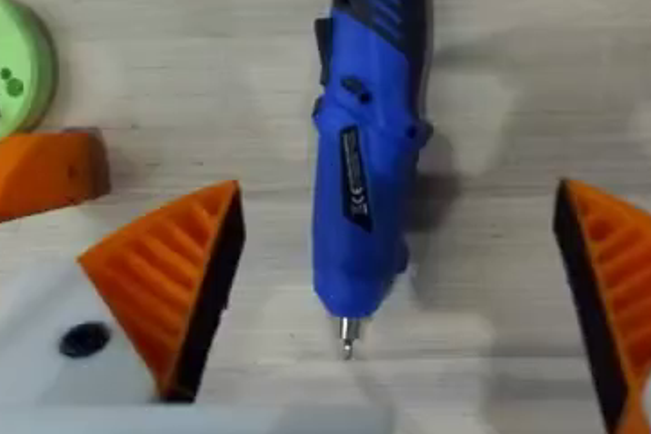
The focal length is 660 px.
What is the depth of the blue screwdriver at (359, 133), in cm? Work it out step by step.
Actual span: about 5.5 cm
Endpoints: (319, 133), (428, 133)
Apparent span = 428 - 319 = 109 px
Distance from the camera = focal length * actual span / apparent span = 660 * 5.5 / 109 = 33.3 cm
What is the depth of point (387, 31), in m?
0.32
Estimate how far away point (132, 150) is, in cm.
37.0
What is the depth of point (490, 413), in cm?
36.3
